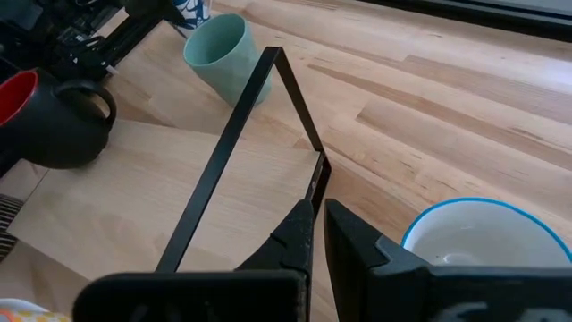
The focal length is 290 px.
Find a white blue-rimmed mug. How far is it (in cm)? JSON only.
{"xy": [471, 231], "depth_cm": 19.6}
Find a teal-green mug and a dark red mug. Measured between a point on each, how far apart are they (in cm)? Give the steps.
Teal-green mug: at (225, 67), depth: about 33.8 cm
Dark red mug: at (56, 125), depth: about 33.5 cm
Difference across the image: about 20.8 cm
Depth difference = 33.8 - 33.5 = 0.3 cm
Distance = sqrt(difference across the image^2 + depth difference^2) = sqrt(20.8^2 + 0.3^2) = 20.8 cm
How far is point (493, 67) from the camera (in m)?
0.32
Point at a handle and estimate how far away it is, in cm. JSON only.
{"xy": [76, 84], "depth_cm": 34.7}
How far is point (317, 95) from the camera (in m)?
0.39
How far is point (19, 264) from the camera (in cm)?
42.1
